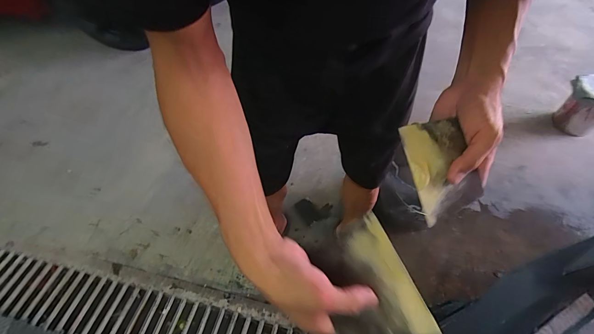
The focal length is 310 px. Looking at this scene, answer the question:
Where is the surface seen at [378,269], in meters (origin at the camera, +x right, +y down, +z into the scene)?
(0.094, 0.118, 0.357)

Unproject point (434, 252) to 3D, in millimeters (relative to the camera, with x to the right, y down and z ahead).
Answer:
(510, 317, 1144)

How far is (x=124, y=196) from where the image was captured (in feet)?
4.174

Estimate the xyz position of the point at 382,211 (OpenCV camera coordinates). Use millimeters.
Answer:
(315, 163, 1136)

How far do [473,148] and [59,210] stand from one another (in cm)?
160.3

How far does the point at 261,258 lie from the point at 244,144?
12.6 centimetres

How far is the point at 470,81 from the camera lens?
1.247 ft

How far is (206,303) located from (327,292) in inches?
35.94

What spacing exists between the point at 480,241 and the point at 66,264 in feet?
5.128

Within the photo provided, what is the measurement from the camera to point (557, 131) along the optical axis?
1532mm

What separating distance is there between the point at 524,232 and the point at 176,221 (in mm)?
1366

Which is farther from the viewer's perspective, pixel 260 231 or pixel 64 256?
pixel 64 256

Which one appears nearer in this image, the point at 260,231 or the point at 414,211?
the point at 260,231

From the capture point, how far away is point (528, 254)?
1127mm

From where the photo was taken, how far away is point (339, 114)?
604 mm

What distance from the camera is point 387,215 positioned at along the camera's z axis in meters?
1.151

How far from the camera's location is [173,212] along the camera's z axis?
1231 mm

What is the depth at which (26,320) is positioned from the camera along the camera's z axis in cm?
107.5

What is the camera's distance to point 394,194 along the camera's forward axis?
1055 millimetres

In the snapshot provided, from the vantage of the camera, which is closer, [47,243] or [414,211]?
[414,211]

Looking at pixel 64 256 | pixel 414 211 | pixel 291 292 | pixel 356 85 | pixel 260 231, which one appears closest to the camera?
pixel 291 292

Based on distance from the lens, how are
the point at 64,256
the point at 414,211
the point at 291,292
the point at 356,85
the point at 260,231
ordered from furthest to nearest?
the point at 64,256
the point at 414,211
the point at 356,85
the point at 260,231
the point at 291,292

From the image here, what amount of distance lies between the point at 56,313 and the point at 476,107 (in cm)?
141.1
